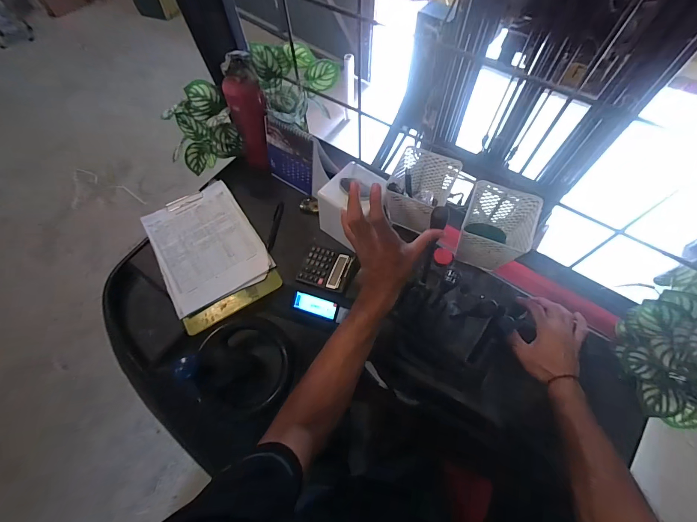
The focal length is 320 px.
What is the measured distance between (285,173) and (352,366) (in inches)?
22.25

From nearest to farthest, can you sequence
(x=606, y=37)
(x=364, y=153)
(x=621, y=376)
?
(x=621, y=376) < (x=606, y=37) < (x=364, y=153)

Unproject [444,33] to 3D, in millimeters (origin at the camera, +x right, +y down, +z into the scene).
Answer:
(407, -967, 1361)

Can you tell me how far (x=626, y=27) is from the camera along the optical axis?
1.114 meters

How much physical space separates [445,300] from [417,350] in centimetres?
11.7

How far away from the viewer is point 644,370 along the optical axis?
1.706 ft

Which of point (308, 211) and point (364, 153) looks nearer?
point (308, 211)

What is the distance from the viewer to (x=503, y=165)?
1.684 metres

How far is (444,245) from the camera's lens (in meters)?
0.723

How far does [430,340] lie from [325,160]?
0.458 metres

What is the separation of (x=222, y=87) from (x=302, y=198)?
0.305m

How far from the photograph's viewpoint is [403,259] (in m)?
0.487

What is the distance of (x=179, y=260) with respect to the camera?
2.495 feet

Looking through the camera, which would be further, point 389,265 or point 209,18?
point 209,18

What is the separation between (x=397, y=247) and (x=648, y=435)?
2.556 metres

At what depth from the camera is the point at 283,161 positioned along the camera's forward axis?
2.693 feet

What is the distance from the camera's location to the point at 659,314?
1.685 ft

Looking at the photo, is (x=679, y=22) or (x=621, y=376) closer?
(x=621, y=376)

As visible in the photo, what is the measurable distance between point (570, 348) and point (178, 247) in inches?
33.28

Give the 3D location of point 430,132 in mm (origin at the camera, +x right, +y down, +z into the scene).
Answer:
(435, -687, 1709)

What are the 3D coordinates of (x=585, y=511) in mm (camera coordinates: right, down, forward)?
(289, 307, 392)

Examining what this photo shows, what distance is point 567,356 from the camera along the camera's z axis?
0.531m

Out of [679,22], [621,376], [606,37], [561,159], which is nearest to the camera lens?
[621,376]
